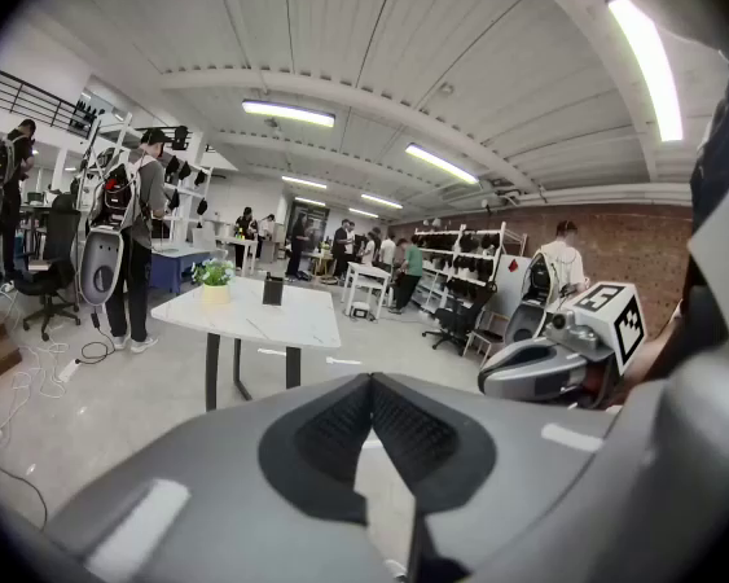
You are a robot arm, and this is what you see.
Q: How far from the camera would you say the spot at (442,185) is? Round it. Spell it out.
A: three hundred seventy-three centimetres
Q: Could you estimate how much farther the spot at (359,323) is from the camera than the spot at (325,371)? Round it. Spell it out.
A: one hundred twenty-six centimetres
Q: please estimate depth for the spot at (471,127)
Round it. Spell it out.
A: one hundred seventy-seven centimetres
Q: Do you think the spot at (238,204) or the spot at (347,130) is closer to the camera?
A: the spot at (347,130)
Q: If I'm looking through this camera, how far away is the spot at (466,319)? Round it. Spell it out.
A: two hundred fifty-two centimetres
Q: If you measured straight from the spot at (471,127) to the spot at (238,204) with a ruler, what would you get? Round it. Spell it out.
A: five hundred sixty-six centimetres
